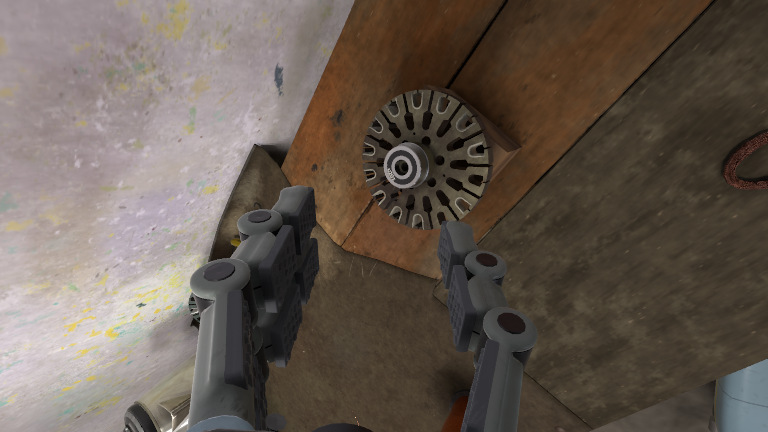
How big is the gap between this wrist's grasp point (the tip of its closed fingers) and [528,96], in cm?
23.2

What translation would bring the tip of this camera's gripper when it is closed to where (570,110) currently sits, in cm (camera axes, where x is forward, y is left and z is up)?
(13.5, -16.2, 10.2)

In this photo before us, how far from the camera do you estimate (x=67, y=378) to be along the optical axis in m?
0.573

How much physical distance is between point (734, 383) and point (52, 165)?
3.766 feet

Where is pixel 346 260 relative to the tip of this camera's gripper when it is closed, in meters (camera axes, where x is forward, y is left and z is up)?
(0.315, 0.049, -0.050)

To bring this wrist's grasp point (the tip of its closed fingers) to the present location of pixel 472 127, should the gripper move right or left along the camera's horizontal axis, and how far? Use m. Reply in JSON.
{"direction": "right", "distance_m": 0.067}

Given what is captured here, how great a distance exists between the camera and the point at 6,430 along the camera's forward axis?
0.556m

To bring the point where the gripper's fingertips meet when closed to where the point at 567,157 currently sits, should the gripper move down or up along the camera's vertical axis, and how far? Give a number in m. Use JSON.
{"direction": "up", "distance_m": 0.063}

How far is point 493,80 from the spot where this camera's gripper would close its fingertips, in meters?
0.237

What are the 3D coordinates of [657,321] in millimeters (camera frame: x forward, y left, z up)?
(284, -235, -91)

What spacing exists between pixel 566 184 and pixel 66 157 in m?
0.467

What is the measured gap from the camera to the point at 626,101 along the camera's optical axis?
0.852ft

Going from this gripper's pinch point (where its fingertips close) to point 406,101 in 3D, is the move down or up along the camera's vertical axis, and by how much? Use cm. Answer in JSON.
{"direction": "up", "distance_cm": 10.4}

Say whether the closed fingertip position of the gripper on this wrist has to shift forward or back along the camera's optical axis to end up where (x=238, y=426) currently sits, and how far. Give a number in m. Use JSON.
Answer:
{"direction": "back", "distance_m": 0.090}

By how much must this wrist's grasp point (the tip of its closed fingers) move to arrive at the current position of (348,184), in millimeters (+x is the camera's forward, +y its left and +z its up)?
(284, 43, 53)

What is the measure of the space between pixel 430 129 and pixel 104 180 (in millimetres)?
355

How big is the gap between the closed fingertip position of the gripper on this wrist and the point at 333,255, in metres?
0.337

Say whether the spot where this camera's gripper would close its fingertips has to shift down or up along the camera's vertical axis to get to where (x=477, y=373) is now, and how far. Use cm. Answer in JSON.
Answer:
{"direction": "down", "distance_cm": 2.9}

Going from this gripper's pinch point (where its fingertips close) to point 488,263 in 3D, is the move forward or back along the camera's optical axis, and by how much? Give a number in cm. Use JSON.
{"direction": "back", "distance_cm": 2.7}

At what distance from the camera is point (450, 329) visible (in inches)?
15.60
